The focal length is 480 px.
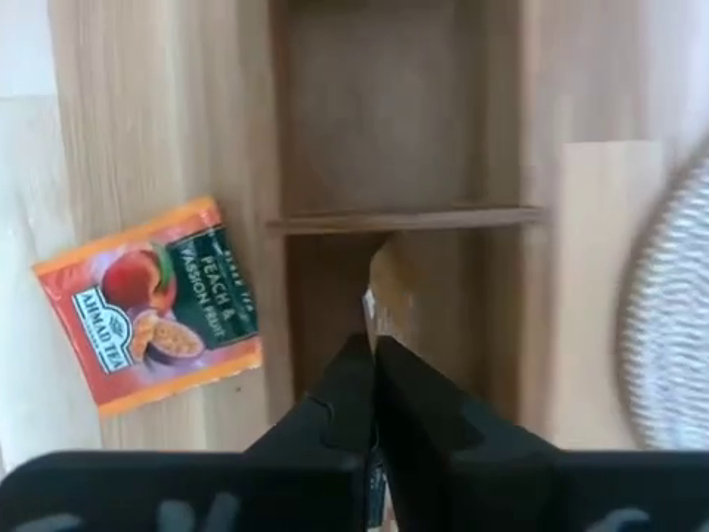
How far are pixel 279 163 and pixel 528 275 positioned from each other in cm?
9.7

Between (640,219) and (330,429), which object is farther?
(640,219)

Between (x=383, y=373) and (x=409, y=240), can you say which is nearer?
(x=383, y=373)

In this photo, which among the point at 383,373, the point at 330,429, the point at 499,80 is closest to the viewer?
the point at 330,429

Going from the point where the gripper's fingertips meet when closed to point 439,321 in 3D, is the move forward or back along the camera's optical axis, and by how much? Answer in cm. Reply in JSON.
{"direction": "forward", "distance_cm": 6.6}

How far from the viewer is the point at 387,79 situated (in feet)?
0.53

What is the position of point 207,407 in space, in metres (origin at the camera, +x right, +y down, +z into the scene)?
(-0.057, 0.055, 0.183)

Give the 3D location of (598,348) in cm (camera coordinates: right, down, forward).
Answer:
(8.9, 3.0, 17.9)

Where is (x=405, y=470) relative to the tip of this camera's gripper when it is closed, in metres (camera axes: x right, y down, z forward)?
(0.005, 0.014, -0.032)

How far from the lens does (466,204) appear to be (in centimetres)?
16.8

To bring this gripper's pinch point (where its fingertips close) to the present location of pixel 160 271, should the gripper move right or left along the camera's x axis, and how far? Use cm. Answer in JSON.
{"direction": "left", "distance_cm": 7.4}

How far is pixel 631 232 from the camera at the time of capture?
0.17m

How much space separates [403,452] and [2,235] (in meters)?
0.17

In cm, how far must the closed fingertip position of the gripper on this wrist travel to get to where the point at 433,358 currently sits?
7.3

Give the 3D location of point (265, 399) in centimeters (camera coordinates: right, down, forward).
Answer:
(-3.5, 5.1, 18.2)

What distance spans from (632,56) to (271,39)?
4.74 inches

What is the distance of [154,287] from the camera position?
0.558 feet

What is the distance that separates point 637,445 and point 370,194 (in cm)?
13.7

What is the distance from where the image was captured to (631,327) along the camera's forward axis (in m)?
0.17

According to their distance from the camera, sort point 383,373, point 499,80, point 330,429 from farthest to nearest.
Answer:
point 499,80 → point 383,373 → point 330,429

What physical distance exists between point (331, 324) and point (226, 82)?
0.09 meters

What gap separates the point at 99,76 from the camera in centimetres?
16.3

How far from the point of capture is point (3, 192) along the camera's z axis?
16.9cm

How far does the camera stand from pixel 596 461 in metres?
0.04

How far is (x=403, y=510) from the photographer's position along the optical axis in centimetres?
8.0

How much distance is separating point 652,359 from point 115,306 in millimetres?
192
